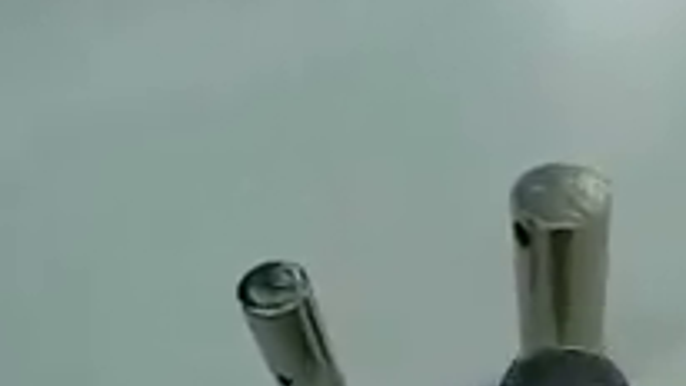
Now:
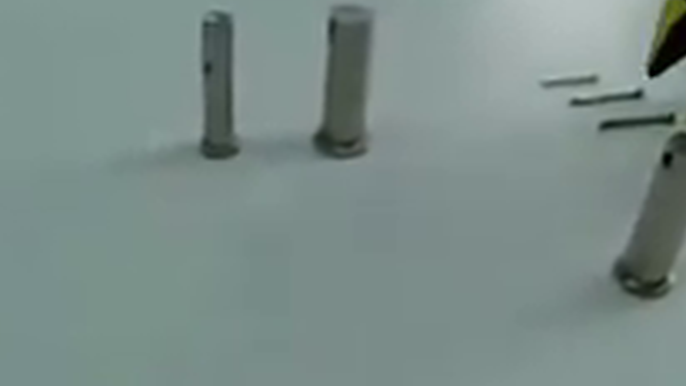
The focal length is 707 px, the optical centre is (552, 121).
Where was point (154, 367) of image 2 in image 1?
out of view
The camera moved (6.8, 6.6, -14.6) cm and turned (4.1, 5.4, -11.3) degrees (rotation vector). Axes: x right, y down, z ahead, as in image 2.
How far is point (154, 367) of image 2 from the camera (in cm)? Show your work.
Same point in image 1: out of view, so can't triangulate
Depth by eye ≈ 18.7 cm
